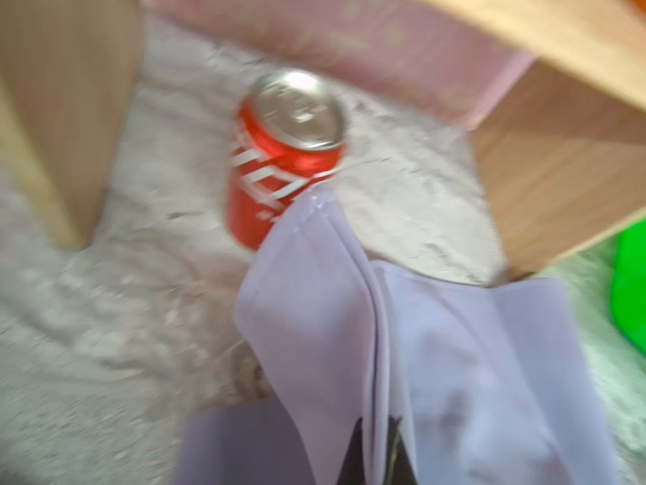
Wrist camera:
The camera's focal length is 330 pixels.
the spot at pixel <558, 150> distance from lens ... 296 millimeters
line length the spot at pixel <460, 15> to the spot at pixel <558, 150> ... 264 millimeters
viewer distance to the spot at pixel <309, 81> ... 200 millimeters
the spot at pixel <439, 224> depth from viewpoint ... 345 millimeters
estimated depth of the spot at pixel <172, 385> ... 217 millimeters
